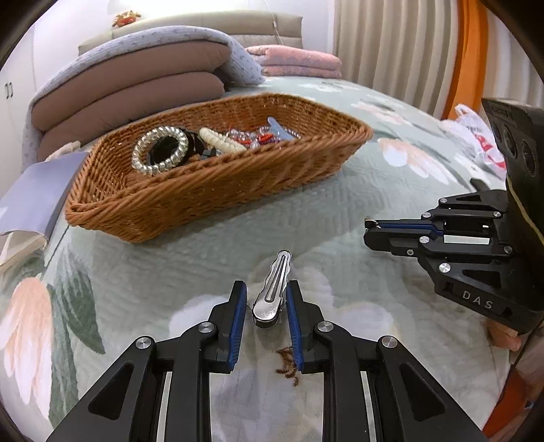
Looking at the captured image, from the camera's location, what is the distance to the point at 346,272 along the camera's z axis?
14.6cm

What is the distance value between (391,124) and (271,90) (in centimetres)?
41.4

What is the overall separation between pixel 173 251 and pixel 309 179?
145mm

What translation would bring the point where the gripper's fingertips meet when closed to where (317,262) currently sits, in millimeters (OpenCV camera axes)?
(37, -12, 21)

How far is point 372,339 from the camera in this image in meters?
0.111

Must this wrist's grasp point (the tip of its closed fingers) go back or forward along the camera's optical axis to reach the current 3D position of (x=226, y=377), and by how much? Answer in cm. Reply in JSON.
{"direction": "back", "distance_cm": 3.4}

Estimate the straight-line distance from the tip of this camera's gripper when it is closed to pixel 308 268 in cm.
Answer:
3.5

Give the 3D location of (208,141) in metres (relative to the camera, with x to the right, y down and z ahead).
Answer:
(-0.055, -0.084, 0.176)

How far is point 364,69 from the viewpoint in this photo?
4.509 ft

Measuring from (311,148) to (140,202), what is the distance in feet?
0.405

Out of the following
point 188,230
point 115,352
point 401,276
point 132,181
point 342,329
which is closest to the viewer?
point 342,329

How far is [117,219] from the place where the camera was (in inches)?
4.24

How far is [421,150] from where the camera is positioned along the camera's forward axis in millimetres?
327

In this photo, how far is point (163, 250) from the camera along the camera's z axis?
0.155 m

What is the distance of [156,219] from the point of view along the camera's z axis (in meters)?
0.140

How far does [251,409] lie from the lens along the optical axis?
3.32 inches

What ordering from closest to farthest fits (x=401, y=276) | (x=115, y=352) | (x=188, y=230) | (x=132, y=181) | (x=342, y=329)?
(x=342, y=329)
(x=115, y=352)
(x=401, y=276)
(x=188, y=230)
(x=132, y=181)

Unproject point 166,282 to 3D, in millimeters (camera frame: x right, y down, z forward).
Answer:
(-73, 36, 136)

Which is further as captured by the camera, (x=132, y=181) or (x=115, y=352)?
(x=132, y=181)

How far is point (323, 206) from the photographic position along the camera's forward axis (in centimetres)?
19.2

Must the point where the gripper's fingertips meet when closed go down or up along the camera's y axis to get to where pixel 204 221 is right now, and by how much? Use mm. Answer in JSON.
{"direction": "up", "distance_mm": 44}

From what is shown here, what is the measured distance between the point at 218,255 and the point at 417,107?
1932mm

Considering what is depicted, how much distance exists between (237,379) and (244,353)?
0.055ft

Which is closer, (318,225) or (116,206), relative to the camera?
(116,206)

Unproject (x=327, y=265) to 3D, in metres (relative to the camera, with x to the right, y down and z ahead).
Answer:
(0.044, 0.025, 0.150)

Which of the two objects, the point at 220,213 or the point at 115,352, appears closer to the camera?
the point at 115,352

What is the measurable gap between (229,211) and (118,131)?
192mm
